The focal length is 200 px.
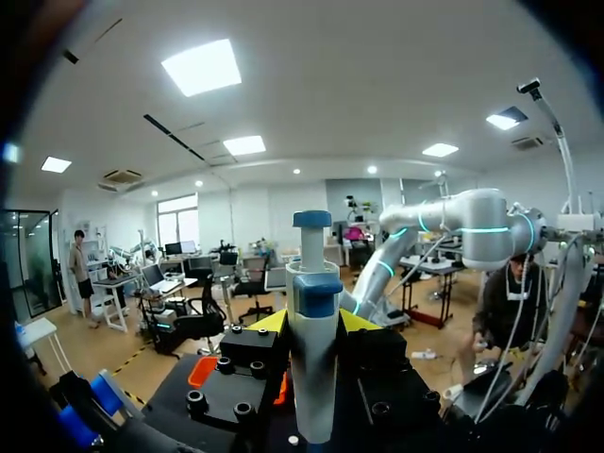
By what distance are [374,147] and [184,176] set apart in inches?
152.09

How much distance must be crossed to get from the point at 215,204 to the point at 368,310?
5432mm

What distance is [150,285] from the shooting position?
1.57 meters

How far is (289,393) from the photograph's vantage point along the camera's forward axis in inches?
18.80

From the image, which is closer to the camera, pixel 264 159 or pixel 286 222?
pixel 264 159

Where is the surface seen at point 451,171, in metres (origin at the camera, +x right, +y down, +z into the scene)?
(3.815, -1.782, 4.306)

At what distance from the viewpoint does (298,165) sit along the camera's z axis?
4.07 meters

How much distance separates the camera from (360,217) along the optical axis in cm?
233.5

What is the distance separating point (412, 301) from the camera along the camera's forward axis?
2.72 metres

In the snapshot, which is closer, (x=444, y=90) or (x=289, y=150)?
(x=444, y=90)

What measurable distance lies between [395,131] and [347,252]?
120.78 inches

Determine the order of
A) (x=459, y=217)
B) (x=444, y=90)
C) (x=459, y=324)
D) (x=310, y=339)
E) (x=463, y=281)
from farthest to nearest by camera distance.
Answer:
(x=463, y=281), (x=459, y=324), (x=444, y=90), (x=459, y=217), (x=310, y=339)

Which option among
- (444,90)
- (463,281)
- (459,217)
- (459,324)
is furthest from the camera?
(463,281)

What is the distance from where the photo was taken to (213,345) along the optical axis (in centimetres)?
188.4

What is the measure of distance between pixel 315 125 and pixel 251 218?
10.694 feet

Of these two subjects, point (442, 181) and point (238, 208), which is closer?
point (442, 181)

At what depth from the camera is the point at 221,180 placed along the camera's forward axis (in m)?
4.33

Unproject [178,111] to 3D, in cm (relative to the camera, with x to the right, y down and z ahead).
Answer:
(-147.0, -137.7, 152.5)

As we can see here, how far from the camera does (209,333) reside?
1338mm

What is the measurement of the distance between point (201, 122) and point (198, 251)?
4075 millimetres

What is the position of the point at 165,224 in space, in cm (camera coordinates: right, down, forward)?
(-456.9, -38.4, 505.0)

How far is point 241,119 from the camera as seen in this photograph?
6.891ft

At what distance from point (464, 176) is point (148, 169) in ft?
26.85
